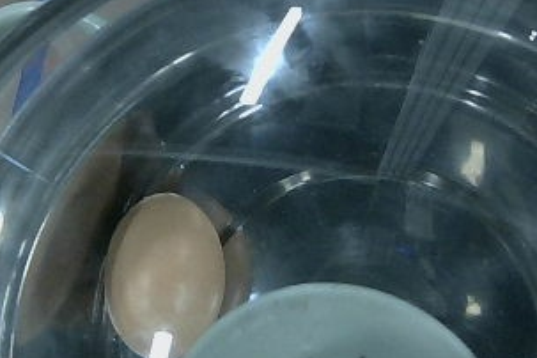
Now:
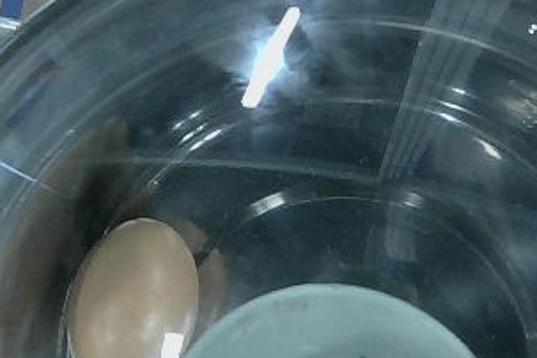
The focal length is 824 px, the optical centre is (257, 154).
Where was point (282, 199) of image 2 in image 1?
[307, 177]
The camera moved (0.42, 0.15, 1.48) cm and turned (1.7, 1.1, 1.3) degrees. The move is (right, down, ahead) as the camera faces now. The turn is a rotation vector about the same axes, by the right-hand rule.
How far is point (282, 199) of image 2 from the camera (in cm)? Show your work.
Same point in image 1: (307, 177)
Lens distortion: small
With the camera's turn undone = (307, 177) rotated by (-1.7, -1.1, -1.3) degrees = (292, 200)
Shift in x = 292 − 282 = 10 px
Pixels from centre = 292 − 257 = 35 px
Depth = (focal length × move right − pixels from centre × move ahead) / shift = (824 × 0.42 − 35 × 1.48) / 10 = (346.08 − 51.8) / 10 = 294.28 / 10 = 29.4 cm
